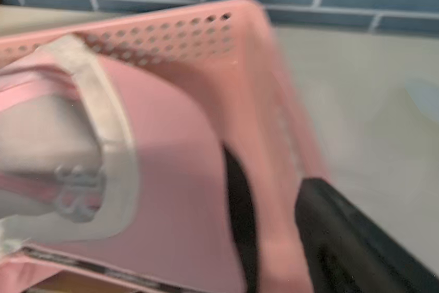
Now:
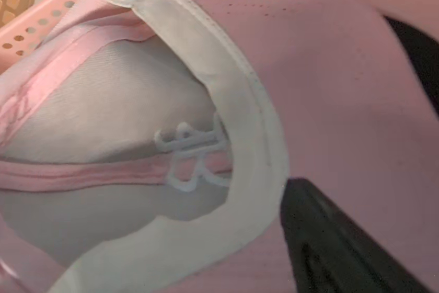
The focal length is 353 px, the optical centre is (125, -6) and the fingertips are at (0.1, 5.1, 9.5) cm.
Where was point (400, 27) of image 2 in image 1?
[228, 154]
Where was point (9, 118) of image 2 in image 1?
out of view
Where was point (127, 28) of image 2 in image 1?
[63, 87]
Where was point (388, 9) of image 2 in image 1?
[226, 139]
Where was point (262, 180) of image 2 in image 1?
[115, 217]
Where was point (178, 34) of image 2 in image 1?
[96, 105]
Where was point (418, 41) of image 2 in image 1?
[235, 166]
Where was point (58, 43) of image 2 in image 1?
[13, 78]
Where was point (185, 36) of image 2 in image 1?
[100, 108]
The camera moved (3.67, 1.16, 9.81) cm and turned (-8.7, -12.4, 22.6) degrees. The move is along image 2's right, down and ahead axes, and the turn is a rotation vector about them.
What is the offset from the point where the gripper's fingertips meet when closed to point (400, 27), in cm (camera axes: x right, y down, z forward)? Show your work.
Match in image 1: (228, 154)
Lens distortion: small, but non-square pixels can throw off triangulation
Estimated depth ≈ 20.3 cm
Right of the camera = (x - centre x) · depth / focal length = (400 - 125) · 20.3 / 353 = 15.8 cm
Down from the camera = (y - centre y) · depth / focal length = (27 - (-6)) · 20.3 / 353 = 1.9 cm
Offset = (right, down, depth) - fingertips = (15.8, 1.9, 20.3) - (0.1, 5.1, 9.5) = (15.7, -3.2, 10.8) cm
Would the fingertips close on that exact spot? no
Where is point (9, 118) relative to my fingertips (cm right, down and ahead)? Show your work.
Match in image 1: out of view, so can't triangulate
Estimated depth ≈ 19.2 cm
Right of the camera ≈ -6.3 cm
Down from the camera ≈ 6.3 cm
Offset = (right, down, depth) - fingertips = (-6.3, 6.3, 19.2) - (0.1, 5.1, 9.5) = (-6.4, 1.2, 9.7) cm
Would the fingertips close on that exact spot? no
